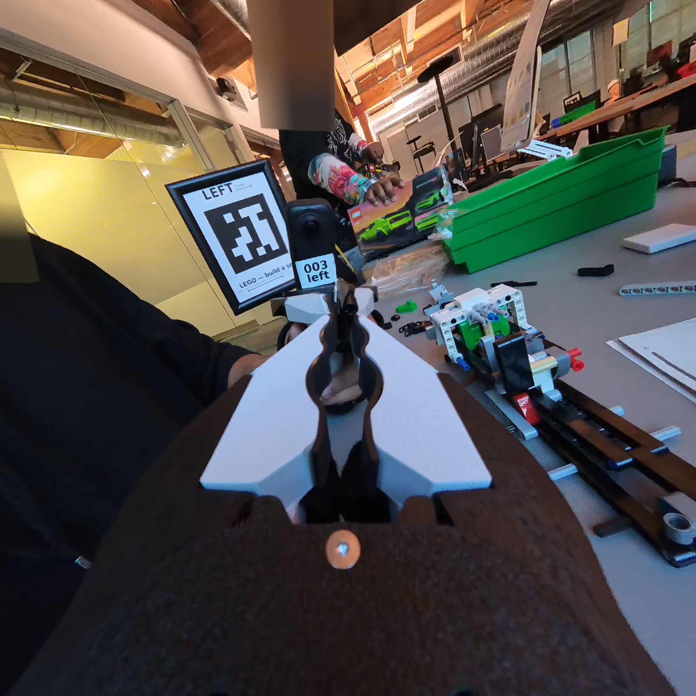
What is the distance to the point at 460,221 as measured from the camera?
467mm

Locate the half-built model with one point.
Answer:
(501, 339)

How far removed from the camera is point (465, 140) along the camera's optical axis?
119.41 inches

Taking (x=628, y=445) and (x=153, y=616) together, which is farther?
(x=628, y=445)

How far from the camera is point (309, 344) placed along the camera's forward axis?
0.110 meters

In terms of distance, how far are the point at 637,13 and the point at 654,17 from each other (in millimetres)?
252

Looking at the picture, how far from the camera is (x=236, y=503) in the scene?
0.061 m

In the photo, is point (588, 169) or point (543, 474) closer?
point (543, 474)

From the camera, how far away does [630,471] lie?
15.0 cm

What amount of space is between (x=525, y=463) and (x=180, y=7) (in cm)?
495.5

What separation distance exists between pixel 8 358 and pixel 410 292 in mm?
516

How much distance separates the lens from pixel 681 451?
15.1 centimetres

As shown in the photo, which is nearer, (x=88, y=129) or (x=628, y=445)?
(x=628, y=445)

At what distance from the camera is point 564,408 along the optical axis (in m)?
0.177

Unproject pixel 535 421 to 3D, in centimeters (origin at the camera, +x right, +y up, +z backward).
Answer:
(12.5, -4.9, -19.5)

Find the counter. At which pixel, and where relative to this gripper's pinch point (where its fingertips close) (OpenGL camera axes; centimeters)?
(562, 255), offset (31.1, 11.8, -27.0)

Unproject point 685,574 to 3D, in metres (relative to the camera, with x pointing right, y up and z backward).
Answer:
(0.132, -0.089, -0.115)

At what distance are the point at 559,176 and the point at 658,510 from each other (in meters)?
0.463

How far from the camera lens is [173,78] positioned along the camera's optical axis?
2.704m
